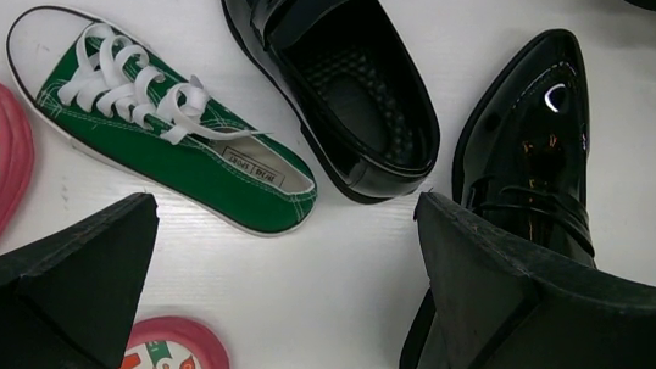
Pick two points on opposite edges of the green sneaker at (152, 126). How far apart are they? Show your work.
Actual size ≈ 25.1 cm
Edge pixels: (13, 26), (293, 227)
Size in the image = sqrt((293 - 13)^2 + (227 - 26)^2) = 345 px
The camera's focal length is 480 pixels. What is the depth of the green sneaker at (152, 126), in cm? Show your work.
Depth = focal length * actual size / size in the image = 480 * 25.1 / 345 = 34.9 cm
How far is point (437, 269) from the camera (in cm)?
12.9
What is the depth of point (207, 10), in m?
0.394
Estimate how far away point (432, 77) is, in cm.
39.3
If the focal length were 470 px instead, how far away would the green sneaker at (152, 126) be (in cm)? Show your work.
Depth = focal length * actual size / size in the image = 470 * 25.1 / 345 = 34.2 cm
